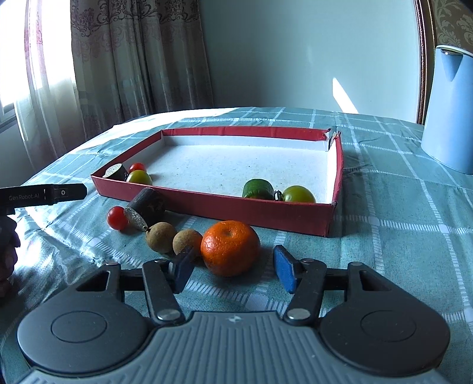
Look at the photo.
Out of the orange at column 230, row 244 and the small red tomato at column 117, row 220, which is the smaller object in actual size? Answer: small red tomato
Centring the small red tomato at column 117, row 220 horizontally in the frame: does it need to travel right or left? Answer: right
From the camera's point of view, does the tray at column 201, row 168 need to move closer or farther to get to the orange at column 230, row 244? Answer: closer
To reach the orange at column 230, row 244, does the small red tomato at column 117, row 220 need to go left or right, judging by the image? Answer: right
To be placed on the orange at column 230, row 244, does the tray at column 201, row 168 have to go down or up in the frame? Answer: down
